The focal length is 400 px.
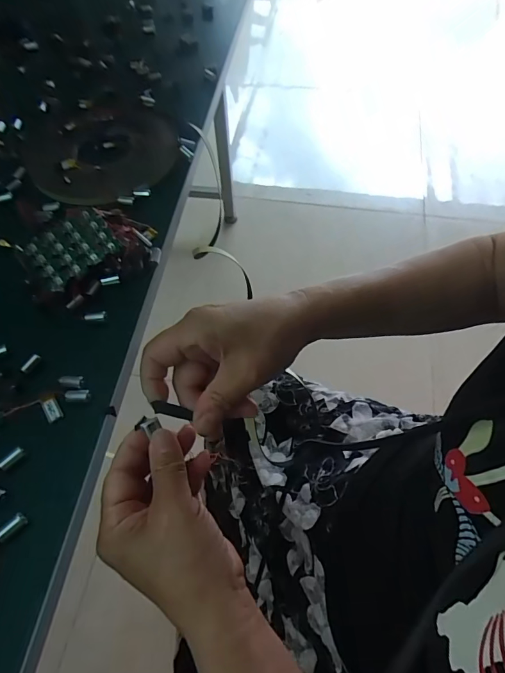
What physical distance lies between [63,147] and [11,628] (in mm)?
519

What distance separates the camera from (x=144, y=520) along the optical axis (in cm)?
22.7

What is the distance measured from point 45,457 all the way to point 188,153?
38.9 cm

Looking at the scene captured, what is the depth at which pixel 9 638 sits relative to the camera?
27.3 centimetres

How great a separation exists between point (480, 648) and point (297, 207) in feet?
4.692

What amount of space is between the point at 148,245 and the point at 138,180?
0.114m

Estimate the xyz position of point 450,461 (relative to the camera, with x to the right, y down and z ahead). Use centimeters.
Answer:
(10.8, 6.8, 21.9)

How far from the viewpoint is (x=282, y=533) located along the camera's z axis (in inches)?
17.83

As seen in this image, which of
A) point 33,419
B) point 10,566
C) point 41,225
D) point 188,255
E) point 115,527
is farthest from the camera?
point 188,255

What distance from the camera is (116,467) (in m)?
0.246

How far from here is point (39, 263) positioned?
38.8 centimetres

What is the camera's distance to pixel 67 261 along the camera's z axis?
1.278ft

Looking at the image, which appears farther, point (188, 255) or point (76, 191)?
point (188, 255)

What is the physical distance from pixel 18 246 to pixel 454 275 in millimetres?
424

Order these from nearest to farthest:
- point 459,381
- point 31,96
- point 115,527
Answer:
1. point 115,527
2. point 31,96
3. point 459,381

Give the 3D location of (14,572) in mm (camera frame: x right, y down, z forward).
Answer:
(-173, 171, 290)

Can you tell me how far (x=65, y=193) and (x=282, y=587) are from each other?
506 mm

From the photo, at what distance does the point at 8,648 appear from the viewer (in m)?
0.270

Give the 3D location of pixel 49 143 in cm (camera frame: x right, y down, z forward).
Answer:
(-26.8, -25.4, 52.7)

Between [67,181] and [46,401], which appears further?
[67,181]

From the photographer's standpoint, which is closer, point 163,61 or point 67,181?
point 67,181

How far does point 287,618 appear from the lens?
0.423m

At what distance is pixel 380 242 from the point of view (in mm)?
1462
